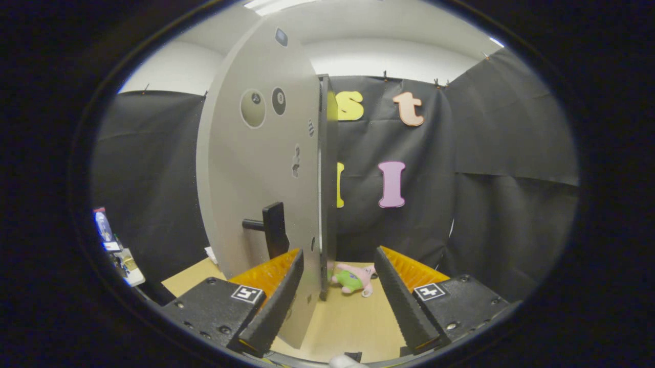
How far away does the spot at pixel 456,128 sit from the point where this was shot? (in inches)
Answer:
29.8 inches
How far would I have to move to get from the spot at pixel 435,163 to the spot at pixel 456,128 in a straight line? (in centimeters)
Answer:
32.9 centimeters
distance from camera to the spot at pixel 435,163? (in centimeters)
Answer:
85.7 centimeters
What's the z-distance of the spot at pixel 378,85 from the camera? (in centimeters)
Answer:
86.5 centimeters
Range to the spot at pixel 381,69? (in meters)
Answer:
0.848 meters
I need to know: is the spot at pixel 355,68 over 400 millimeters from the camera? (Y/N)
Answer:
Y
